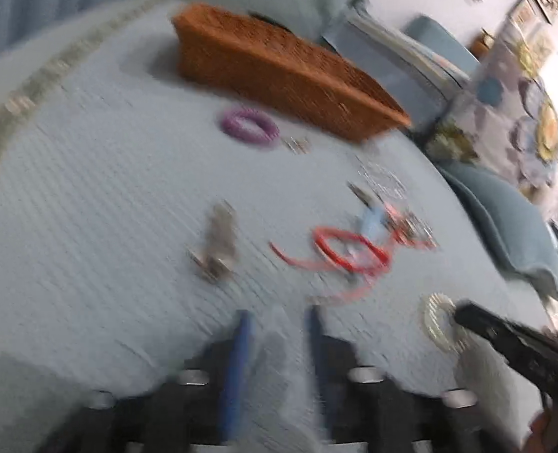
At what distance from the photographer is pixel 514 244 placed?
1.292ft

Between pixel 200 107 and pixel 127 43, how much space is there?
0.188m

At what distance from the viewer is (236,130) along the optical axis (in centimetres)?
24.0

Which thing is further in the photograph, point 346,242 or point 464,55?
point 464,55

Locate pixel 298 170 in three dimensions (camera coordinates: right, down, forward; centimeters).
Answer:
(1.6, -4.6, 25.1)

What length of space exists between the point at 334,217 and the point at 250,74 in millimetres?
167

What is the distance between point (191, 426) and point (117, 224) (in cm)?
11.2

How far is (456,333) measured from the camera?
0.679 feet

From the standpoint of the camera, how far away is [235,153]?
0.747ft

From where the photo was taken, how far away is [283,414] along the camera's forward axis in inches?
4.60

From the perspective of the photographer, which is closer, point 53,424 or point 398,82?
point 53,424

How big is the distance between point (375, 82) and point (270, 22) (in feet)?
2.480

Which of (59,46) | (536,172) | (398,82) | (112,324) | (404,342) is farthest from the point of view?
(398,82)

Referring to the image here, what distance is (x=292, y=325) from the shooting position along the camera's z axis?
150 mm

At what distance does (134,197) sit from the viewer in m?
0.158

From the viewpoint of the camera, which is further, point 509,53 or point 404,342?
point 509,53

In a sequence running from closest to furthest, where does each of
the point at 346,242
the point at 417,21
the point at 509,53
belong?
the point at 346,242
the point at 509,53
the point at 417,21

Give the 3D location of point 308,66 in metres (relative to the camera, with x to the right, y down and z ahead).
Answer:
(0.044, -0.242, 0.420)

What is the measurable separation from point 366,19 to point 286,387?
4.064 feet

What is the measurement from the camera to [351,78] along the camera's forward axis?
1.445 feet

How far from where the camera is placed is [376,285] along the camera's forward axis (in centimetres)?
19.8

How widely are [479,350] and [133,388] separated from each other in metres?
0.260

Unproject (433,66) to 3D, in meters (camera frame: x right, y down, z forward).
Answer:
(0.391, -0.416, 0.639)
